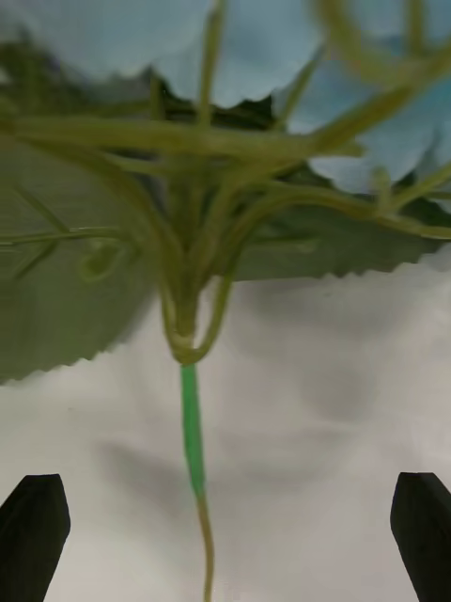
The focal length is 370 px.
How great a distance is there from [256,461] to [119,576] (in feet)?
0.320

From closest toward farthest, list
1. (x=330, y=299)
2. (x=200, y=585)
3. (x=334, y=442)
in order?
(x=330, y=299)
(x=334, y=442)
(x=200, y=585)

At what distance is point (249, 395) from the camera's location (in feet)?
0.373

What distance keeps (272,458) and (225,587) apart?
8.3 cm

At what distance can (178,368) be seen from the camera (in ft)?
0.369

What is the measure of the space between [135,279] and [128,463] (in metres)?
0.071

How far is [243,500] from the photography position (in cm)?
13.5

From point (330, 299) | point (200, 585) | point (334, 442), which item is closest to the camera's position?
point (330, 299)

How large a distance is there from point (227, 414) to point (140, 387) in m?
0.029

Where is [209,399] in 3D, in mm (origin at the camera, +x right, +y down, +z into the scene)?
(-4, 30, 116)

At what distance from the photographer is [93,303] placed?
0.106 metres

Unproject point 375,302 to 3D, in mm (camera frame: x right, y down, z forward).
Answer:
(41, 0, 97)

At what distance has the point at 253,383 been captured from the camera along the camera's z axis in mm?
112

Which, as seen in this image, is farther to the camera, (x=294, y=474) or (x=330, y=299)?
(x=294, y=474)

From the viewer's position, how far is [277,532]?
0.141m

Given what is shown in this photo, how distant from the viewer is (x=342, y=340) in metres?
0.102

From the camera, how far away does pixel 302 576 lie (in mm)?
152

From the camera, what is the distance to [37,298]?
10.7 centimetres

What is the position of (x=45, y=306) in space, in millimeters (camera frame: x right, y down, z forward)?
(-51, 1, 108)

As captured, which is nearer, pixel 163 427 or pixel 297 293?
pixel 297 293

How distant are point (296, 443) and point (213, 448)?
28 mm
